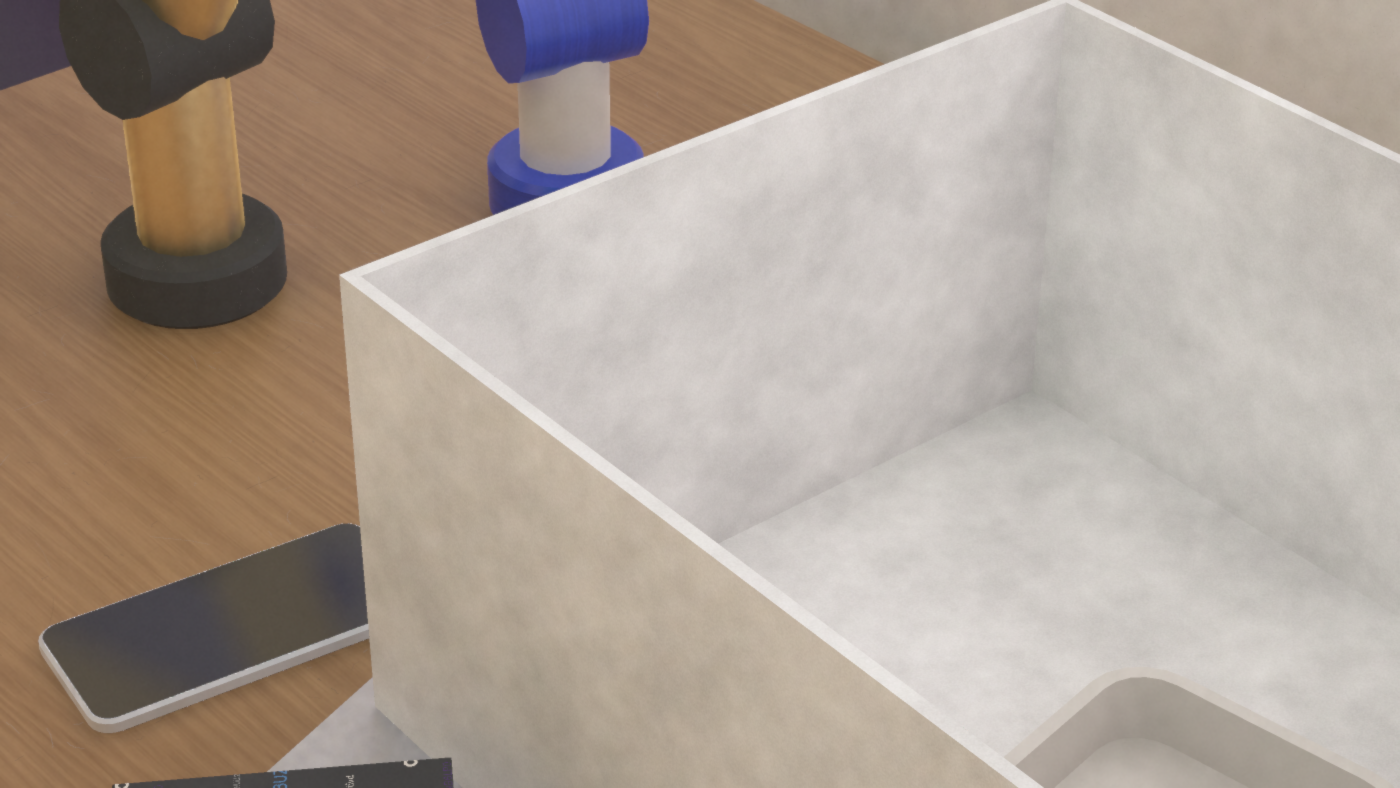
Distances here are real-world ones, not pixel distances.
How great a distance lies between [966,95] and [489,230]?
267 mm

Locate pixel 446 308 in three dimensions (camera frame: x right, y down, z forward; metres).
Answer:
(-0.102, -0.034, 1.088)

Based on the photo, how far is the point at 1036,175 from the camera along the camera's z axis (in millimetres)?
1298

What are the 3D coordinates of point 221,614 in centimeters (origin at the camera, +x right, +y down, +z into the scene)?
(-21.5, 9.9, 121.6)

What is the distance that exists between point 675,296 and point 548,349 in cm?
6.8

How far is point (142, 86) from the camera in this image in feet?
4.402

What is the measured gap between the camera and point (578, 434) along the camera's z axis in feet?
3.845

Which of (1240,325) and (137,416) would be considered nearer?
(1240,325)

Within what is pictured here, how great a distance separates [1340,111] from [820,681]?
726 mm

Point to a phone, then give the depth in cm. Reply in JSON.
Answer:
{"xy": [212, 630], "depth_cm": 120.7}

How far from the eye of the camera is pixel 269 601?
122.4 centimetres

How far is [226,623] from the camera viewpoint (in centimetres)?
121.1

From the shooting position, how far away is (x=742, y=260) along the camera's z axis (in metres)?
1.190

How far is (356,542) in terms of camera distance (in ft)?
4.136

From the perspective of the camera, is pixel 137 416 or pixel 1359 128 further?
pixel 1359 128

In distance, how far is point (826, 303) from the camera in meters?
1.240

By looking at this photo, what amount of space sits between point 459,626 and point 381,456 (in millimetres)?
75

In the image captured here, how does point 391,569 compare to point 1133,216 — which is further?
point 1133,216
